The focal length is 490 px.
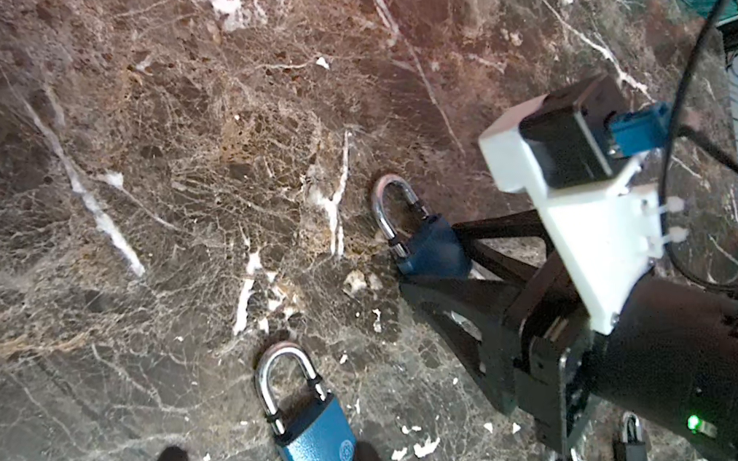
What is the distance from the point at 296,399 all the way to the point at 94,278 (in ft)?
0.38

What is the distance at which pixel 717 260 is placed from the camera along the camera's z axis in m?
0.64

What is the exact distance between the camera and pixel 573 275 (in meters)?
0.23

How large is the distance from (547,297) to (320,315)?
0.11m

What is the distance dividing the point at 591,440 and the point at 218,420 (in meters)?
0.32

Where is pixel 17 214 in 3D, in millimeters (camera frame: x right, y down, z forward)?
(-141, -5, 173)

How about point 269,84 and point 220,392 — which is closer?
point 220,392

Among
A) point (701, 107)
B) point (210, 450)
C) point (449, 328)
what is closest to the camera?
point (210, 450)

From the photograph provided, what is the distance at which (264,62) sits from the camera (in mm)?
260

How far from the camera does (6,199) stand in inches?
6.71

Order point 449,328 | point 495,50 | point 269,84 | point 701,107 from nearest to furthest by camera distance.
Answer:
point 269,84 < point 449,328 < point 495,50 < point 701,107

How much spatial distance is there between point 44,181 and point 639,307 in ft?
0.85

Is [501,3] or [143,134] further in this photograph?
[501,3]

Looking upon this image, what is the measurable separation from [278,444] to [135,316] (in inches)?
3.56

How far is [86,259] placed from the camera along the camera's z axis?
0.623ft

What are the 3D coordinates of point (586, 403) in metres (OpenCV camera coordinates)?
(0.096, 0.074, 0.262)

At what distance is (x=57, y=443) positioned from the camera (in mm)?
178

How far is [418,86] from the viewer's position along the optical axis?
0.34 m

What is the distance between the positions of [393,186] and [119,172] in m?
0.17

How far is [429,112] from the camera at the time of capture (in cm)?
34.8

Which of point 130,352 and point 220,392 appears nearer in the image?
point 130,352

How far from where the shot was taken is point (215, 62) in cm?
23.9

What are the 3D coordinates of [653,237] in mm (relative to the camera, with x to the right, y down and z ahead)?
(123, 1, 255)
